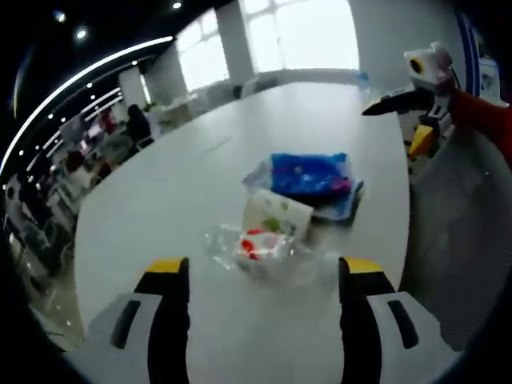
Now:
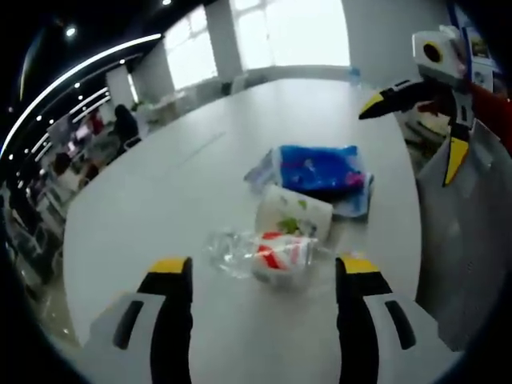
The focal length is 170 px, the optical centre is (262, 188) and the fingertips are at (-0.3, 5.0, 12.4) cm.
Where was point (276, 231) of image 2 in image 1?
[259, 229]
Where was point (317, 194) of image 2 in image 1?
[302, 198]
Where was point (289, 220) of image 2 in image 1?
[271, 220]
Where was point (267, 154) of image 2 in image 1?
[264, 160]
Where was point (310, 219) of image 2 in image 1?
[289, 220]
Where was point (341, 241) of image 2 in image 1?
[323, 241]
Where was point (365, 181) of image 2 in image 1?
[352, 186]
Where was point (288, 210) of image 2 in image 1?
[271, 211]
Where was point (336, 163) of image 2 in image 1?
[325, 169]
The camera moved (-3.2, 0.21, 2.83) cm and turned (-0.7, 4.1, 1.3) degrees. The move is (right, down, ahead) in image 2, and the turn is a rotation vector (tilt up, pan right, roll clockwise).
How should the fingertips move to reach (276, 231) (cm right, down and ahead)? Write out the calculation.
In image 1: (259, 229)
Lens distortion: small
With the camera's turn undone = (259, 229) rotated by (0.7, -4.1, -1.3) degrees = (248, 227)
Disparity in x = 248 − 276 = -28 px
Pixels from centre = 248 − 262 = -14 px
Depth = (focal length × move right − pixels from centre × move ahead) ÷ disparity = (170 × (-3.2) − (-14) × 2.83) ÷ (-28) = (-544 − (-39.62)) ÷ (-28) = -504.38 ÷ (-28) = 18.0 cm
Right of the camera = (x − centre x) × depth ÷ focal length = (276 − 262) × 18.0 ÷ 170 = 1.5 cm
Down from the camera = (y − centre y) × depth ÷ focal length = (231 − 188) × 18.0 ÷ 170 = 4.6 cm
Offset = (right, down, depth) − fingertips = (1.5, 4.6, 18.0) − (-0.3, 5.0, 12.4) = (1.8, -0.4, 5.6) cm
Between the fingers? no
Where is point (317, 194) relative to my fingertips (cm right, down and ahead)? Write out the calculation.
In image 1: (302, 198)
Lens distortion: small
With the camera's turn undone = (302, 198) rotated by (0.7, -4.1, -1.3) degrees = (290, 195)
Disparity in x = 290 − 317 = -27 px
Pixels from centre = 290 − 262 = 28 px
Depth = (focal length × move right − pixels from centre × move ahead) ÷ disparity = (170 × (-3.2) − 28 × 2.83) ÷ (-27) = (-544 − 79.24) ÷ (-27) = -623.24 ÷ (-27) = 23.1 cm
Right of the camera ≈ 7.7 cm
Down from the camera ≈ 0.9 cm
Offset = (right, down, depth) − fingertips = (7.7, 0.9, 23.1) − (-0.3, 5.0, 12.4) = (8.0, -4.1, 10.7) cm
Between the fingers? no
